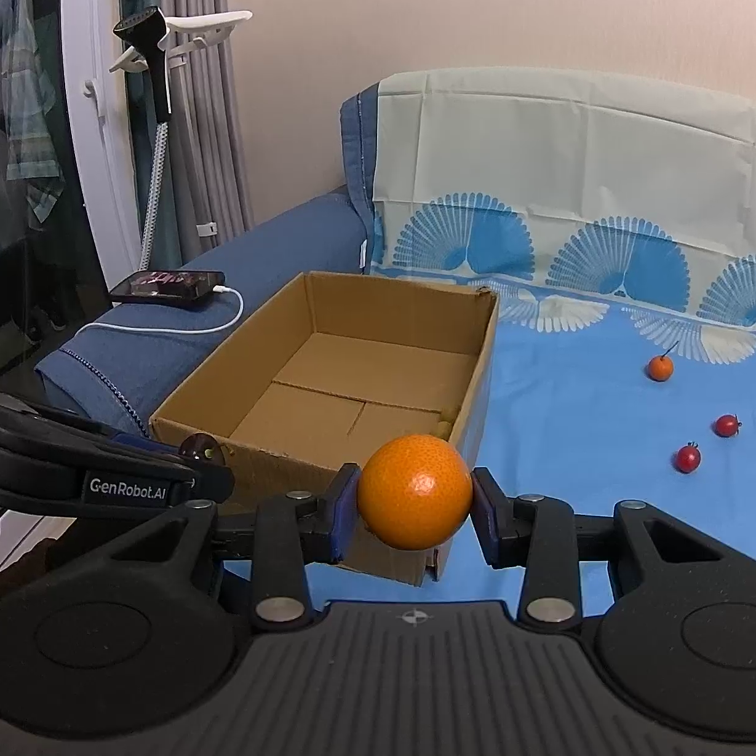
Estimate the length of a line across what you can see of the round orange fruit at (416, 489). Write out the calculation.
Actual size ≈ 3.3 cm
Endpoints: (373, 533), (456, 451)
Size in pixels = √((456 - 373)² + (533 - 451)²) = 117 px
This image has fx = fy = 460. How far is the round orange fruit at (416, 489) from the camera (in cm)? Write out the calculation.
Depth = focal length · actual size / size in pixels = 460 · 3.3 / 117 = 13.0 cm
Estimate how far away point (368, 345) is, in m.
0.671
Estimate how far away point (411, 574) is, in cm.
38.3
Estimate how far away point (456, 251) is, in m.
0.856
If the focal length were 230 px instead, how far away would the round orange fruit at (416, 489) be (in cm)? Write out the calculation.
Depth = focal length · actual size / size in pixels = 230 · 3.3 / 117 = 6.5 cm
